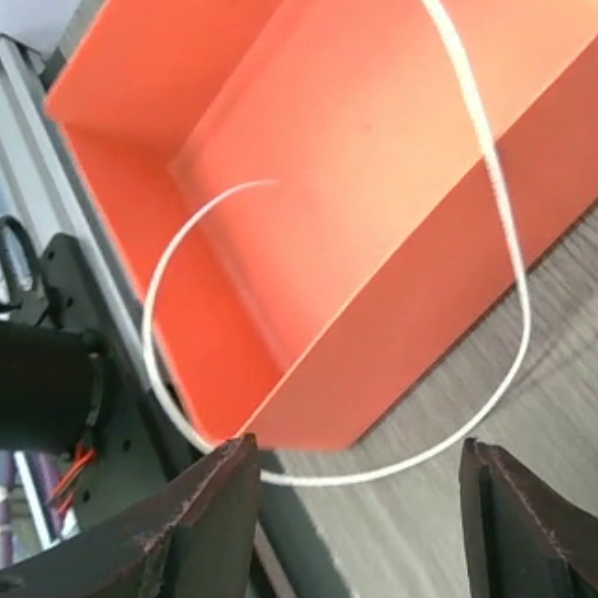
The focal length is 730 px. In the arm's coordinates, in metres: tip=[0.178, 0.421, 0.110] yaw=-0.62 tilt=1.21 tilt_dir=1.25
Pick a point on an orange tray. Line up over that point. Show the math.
Orange tray: pixel (326, 284)
Where the gripper would land: (554, 492)
Error right in the picture ≈ -0.089 m
Error up in the picture ≈ 0.085 m
Picture right, in the arm's axes = (cos(yaw), sin(yaw)) = (cos(-0.62), sin(-0.62)) = (0.814, -0.581)
Picture up, in the arm's axes = (-sin(yaw), cos(yaw)) = (0.581, 0.814)
Move = error right × picture right + error up × picture up = -0.089 × (0.814, -0.581) + 0.085 × (0.581, 0.814) = (-0.023, 0.121) m
Target = tip + move = (0.178, 0.421) + (-0.023, 0.121) = (0.155, 0.542) m
Length of the move = √((-0.023)² + 0.121²) = 0.123 m
Already lined up (within 0.02 m)? 0.123 ≥ 0.02, so no
